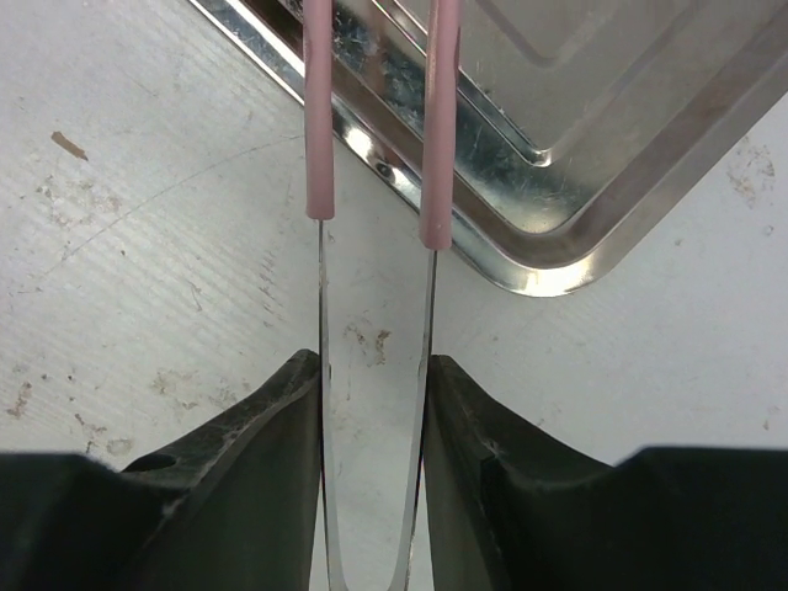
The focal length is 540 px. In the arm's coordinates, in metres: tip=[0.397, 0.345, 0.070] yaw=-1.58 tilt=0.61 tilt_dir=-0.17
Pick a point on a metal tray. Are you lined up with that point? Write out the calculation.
Metal tray: at (616, 89)
Where the gripper would land if it went straight down: (357, 304)
Offset right in the image ≈ 0.092 m
Offset up in the image ≈ 0.078 m
Image right, in the arm's axes = (cos(yaw), sin(yaw)) = (cos(-1.58), sin(-1.58)) = (-0.009, -1.000)
Image up, in the arm's axes = (-sin(yaw), cos(yaw)) = (1.000, -0.009)
Move = offset right * image right + offset up * image up = 0.092 * (-0.009, -1.000) + 0.078 * (1.000, -0.009) = (0.077, -0.093) m
Goal = tip + move = (0.397, 0.345) + (0.077, -0.093) = (0.474, 0.252) m
Length of the move = sqrt(0.077^2 + (-0.093)^2) = 0.121 m
Lined up (within 0.02 m)? 0.121 >= 0.02, so no
